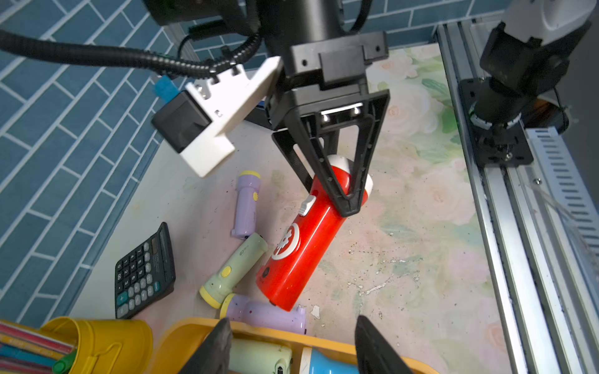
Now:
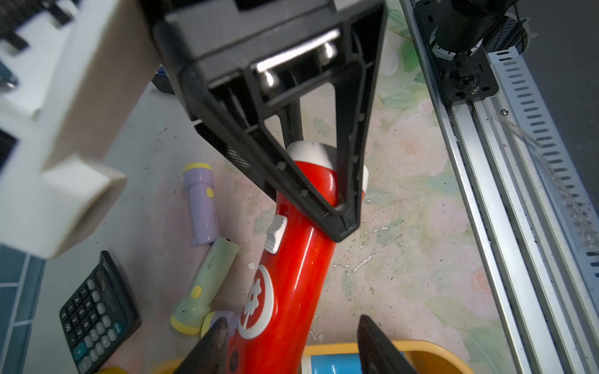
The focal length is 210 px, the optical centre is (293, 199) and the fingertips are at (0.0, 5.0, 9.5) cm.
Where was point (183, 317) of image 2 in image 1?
[211, 289]
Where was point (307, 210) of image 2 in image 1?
[329, 190]
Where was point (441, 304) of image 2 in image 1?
[449, 348]
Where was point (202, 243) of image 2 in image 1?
[239, 234]
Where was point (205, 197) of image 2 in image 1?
[250, 199]
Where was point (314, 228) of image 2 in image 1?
[331, 206]
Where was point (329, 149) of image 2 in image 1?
[350, 162]
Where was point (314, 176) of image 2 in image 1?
[338, 174]
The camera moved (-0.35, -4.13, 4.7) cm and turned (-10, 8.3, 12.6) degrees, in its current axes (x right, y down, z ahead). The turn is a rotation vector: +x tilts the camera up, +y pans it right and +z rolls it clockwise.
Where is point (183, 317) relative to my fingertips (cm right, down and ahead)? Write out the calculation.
Same point in image 1: (211, 289)
Lens distortion: small
Without the rotation = (211, 289) rotated by (10, -8.3, -12.6) degrees = (199, 271)
Parallax in y = 271 - 317 = -46 px
Pixels from centre = 271 - 199 = 72 px
Depth = (focal length * move down - pixels from centre * move ahead) / parallax = (210 * (-4.13) - 72 * 4.7) / (-46) = (-867.3 - 338.4) / (-46) = -1205.7 / (-46) = 26.2 cm
Right of the camera: about -13.7 cm
Down from the camera: about 13.8 cm
Offset = (right, down, depth) - fingertips = (-13.7, 13.8, 26.2) - (0.0, 5.0, 9.5) = (-13.7, 8.8, 16.7) cm
Would closing now pinch that exact spot? no
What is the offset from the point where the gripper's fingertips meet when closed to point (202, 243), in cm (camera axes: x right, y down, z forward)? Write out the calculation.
Same point in image 1: (239, 234)
Lens distortion: small
Without the rotation = (239, 234) rotated by (10, -8.3, -12.6) degrees = (212, 213)
Parallax in y = 213 - 243 = -30 px
Pixels from centre = 213 - 199 = 14 px
Depth = (focal length * move down - pixels from centre * move ahead) / parallax = (210 * (-4.13) - 14 * 4.7) / (-30) = (-867.3 - 65.8) / (-30) = -933.1 / (-30) = 31.1 cm
Right of the camera: about -13.5 cm
Down from the camera: about 6.0 cm
Offset = (right, down, depth) - fingertips = (-13.5, 6.0, 31.1) - (0.0, 5.0, 9.5) = (-13.5, 1.0, 21.6) cm
Would closing now pinch that exact spot? no
